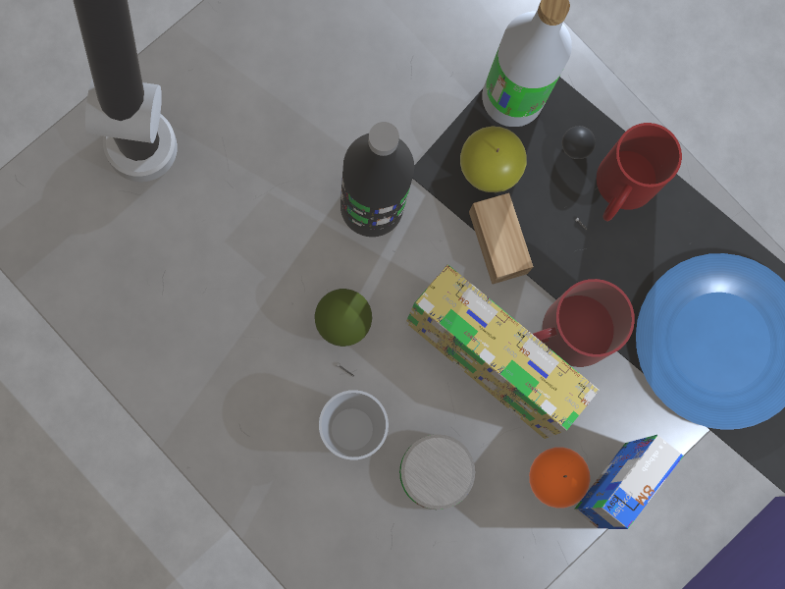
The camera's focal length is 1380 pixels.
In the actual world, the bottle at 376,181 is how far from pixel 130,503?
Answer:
Around 121 cm.
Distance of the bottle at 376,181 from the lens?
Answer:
The depth is 144 cm.
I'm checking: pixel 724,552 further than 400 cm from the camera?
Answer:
No.
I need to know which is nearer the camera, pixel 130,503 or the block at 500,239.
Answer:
The block at 500,239 sits closer.
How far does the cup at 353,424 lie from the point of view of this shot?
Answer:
I'd say 161 cm.
